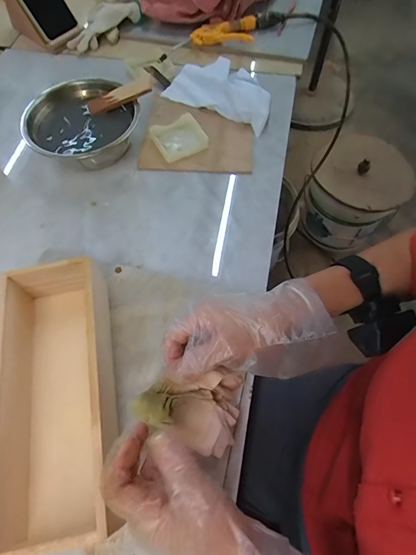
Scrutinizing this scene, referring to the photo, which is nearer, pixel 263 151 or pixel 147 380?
pixel 147 380

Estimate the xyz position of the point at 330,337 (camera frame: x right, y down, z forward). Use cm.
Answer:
(9.7, 4.7, 27.4)

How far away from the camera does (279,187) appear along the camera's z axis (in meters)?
0.519

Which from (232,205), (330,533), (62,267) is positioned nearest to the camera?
(330,533)

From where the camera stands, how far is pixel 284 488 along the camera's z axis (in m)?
0.427

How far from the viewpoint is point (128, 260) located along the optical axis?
46.7 cm

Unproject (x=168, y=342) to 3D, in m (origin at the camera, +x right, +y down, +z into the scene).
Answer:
(-0.035, 0.057, 0.304)

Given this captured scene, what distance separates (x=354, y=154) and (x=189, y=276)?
0.929 metres

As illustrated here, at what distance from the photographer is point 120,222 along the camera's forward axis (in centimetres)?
49.9

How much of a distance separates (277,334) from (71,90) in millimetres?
491

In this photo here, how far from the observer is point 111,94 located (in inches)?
21.38

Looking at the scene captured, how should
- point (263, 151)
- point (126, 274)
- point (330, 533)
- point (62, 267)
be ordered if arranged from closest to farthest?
point (330, 533) → point (62, 267) → point (126, 274) → point (263, 151)

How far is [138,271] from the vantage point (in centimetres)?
45.8

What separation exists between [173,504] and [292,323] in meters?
0.159

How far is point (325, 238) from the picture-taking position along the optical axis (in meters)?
1.279

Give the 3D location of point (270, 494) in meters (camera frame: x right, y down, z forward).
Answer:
(0.080, 0.274, 0.436)

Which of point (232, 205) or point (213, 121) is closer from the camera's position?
point (232, 205)

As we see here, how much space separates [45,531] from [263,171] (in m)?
0.517

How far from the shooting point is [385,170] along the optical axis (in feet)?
3.324

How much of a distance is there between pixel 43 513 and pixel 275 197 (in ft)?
1.530

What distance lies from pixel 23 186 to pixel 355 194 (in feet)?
2.990

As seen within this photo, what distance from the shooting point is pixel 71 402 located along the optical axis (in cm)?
38.7

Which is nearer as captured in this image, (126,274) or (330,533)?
(330,533)
